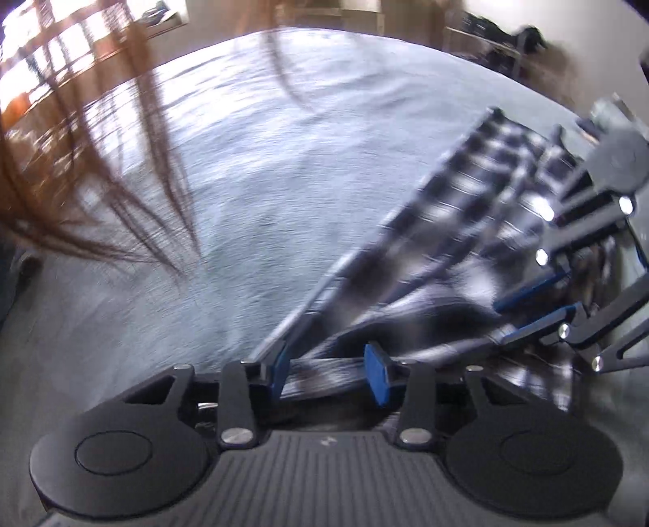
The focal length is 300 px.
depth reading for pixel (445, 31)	108.4 centimeters
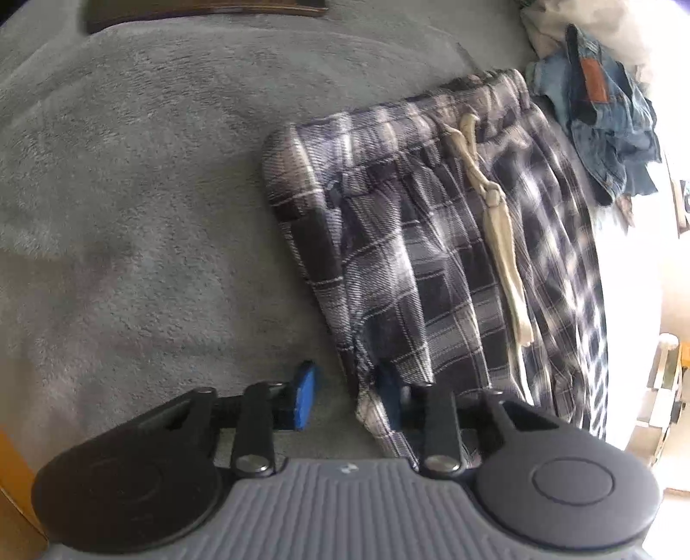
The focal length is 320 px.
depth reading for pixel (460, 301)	16.4 centimeters
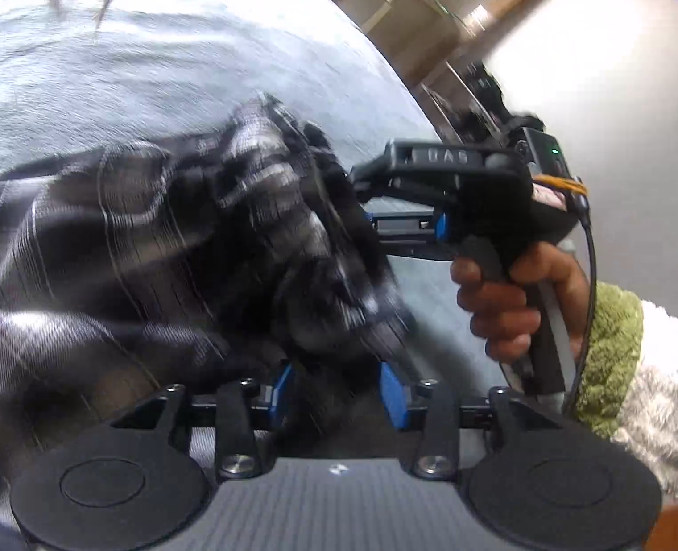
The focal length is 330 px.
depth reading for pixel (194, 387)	16.4 centimeters
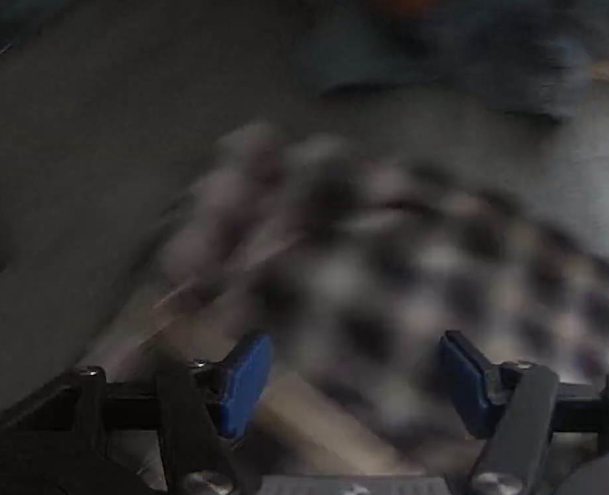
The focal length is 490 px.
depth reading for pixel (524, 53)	39.7 centimeters
